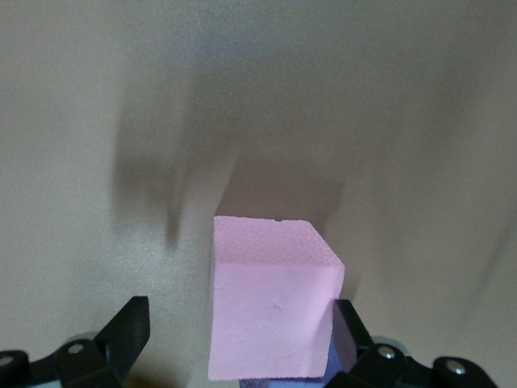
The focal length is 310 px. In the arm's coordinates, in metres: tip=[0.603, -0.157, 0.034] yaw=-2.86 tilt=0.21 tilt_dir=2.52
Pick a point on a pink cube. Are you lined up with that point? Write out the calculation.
Pink cube: pixel (270, 307)
Going straight down, the gripper lands at: (241, 315)
Offset right in the image ~ 0.013 m
Offset up in the image ~ 0.015 m
Image right, in the arm's axes = (cos(yaw), sin(yaw)) = (cos(-2.86), sin(-2.86)) = (-0.961, -0.278)
Image up, in the arm's axes = (-sin(yaw), cos(yaw)) = (0.278, -0.961)
Move = offset right * image right + offset up * image up = 0.013 * (-0.961, -0.278) + 0.015 * (0.278, -0.961) = (-0.008, -0.018) m
Goal = tip + move = (0.603, -0.157) + (-0.008, -0.018) = (0.595, -0.175) m
Length of the move = sqrt((-0.008)**2 + (-0.018)**2) = 0.01970 m
Lined up (within 0.02 m)? 0.01970 < 0.02, so yes
